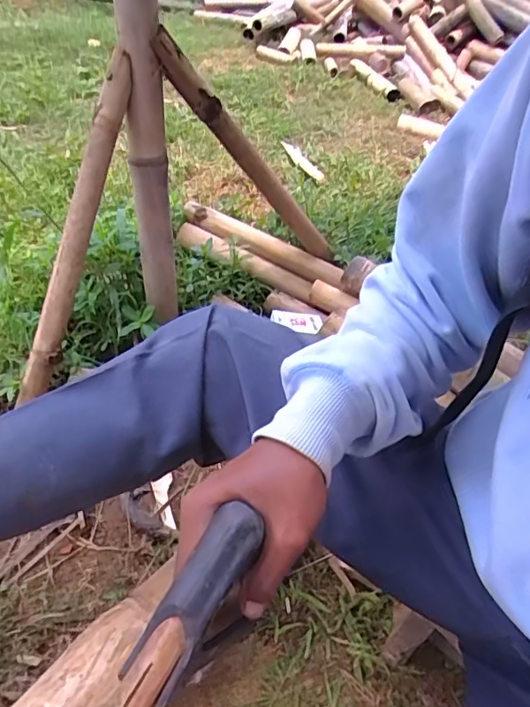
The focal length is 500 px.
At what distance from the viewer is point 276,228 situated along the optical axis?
3.486 feet

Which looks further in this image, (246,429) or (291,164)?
(291,164)

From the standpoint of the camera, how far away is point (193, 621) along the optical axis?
0.272m

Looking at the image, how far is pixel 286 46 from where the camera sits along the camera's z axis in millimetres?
2107

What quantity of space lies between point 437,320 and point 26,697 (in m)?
0.473

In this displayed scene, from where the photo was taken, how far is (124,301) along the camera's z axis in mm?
833

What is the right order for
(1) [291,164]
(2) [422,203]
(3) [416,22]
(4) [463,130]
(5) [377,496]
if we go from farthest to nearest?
(3) [416,22], (1) [291,164], (5) [377,496], (2) [422,203], (4) [463,130]

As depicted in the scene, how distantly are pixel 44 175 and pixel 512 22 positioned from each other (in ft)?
6.456

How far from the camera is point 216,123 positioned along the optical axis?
747mm

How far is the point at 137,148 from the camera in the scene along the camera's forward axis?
71.1 centimetres

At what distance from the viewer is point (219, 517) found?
29.3 centimetres

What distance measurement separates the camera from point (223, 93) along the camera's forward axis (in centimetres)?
174.8

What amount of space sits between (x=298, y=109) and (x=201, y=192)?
71.8cm

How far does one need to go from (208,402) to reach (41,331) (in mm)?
369

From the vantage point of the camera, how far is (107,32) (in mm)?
2145

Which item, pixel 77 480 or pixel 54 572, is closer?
pixel 77 480

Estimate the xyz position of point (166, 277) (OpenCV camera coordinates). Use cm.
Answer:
(-16.9, -13.0, 85.9)

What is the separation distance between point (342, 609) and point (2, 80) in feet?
5.943

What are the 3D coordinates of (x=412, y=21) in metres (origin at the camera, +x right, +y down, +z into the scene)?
(0.607, -1.360, 2.051)

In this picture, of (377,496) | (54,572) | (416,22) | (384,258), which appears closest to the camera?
(377,496)

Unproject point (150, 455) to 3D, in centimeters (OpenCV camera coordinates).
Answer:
(-10.7, 9.5, 46.7)

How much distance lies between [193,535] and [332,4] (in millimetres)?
2674

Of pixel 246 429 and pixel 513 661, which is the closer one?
pixel 513 661
